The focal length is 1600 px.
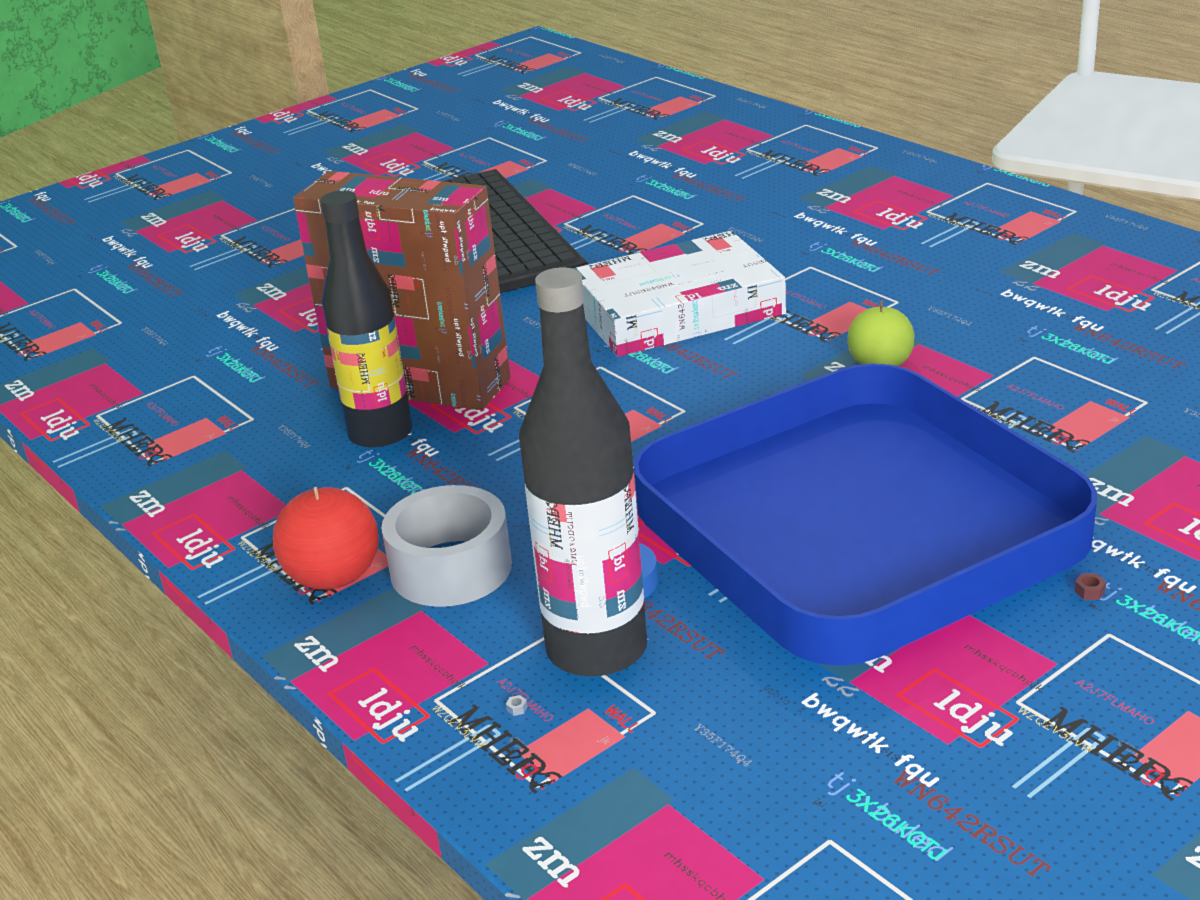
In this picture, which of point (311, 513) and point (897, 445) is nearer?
point (311, 513)

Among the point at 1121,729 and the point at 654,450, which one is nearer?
the point at 1121,729

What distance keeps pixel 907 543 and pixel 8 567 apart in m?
1.797

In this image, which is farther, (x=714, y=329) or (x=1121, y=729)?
(x=714, y=329)

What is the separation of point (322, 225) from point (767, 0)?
3.638m

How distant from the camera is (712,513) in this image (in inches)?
51.73

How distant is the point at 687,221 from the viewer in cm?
181.0

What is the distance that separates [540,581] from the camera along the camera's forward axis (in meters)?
1.137

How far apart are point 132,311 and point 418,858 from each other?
0.756 metres

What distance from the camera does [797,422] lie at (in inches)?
55.74

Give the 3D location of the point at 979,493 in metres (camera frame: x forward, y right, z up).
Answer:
(1.308, 0.310, -0.036)

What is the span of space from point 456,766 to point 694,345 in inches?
23.68

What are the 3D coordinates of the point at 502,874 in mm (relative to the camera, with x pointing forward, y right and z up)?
(1004, -61, -266)

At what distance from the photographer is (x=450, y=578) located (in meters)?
1.228

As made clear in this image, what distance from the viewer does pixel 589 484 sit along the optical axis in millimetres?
1070

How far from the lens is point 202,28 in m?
3.268

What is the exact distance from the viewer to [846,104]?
4.037 metres

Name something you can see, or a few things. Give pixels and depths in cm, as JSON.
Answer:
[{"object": "nut", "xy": [1090, 586], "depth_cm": 119.8}]
